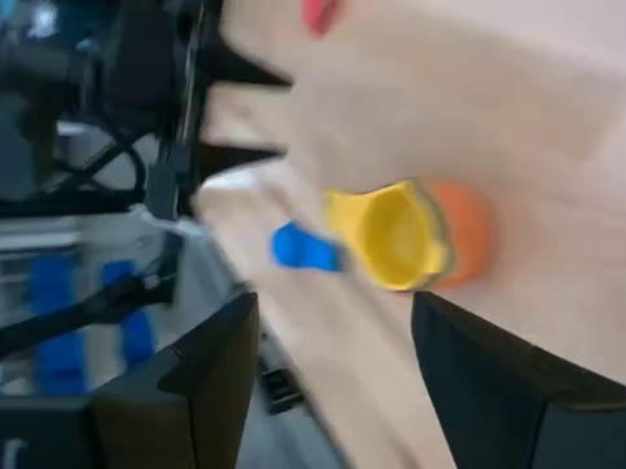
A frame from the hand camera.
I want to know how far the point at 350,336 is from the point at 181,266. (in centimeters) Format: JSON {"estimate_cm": 53.7}
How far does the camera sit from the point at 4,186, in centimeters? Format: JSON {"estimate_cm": 23.7}
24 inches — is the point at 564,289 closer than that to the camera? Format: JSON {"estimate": true}
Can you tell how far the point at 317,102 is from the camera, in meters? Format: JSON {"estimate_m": 0.449}
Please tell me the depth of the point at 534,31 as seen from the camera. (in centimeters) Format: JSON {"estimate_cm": 26.5}
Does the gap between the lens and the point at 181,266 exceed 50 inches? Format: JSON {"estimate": false}
